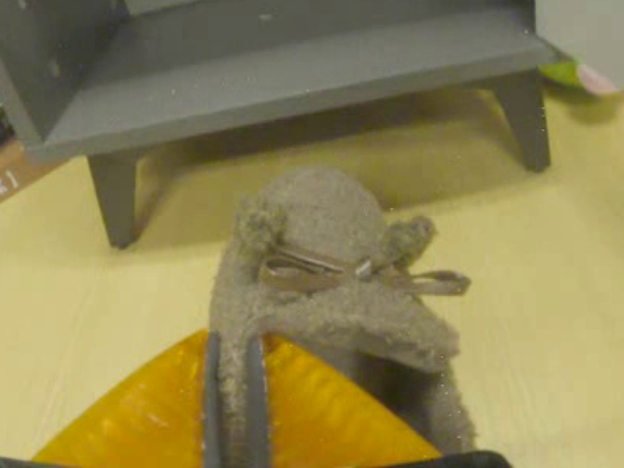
The z-distance from the camera to the surface at (10, 109) is 0.281 m.
The surface at (374, 454) and the surface at (22, 240) differ in depth, and the closer of them is the surface at (374, 454).
Between the surface at (152, 413) and the surface at (79, 122), the one closer to the camera is the surface at (152, 413).
In camera coordinates, the surface at (328, 46) has a depth of 0.338 m.
The distance separating the surface at (10, 109) and the surface at (152, 413) is roughly 0.272 m.
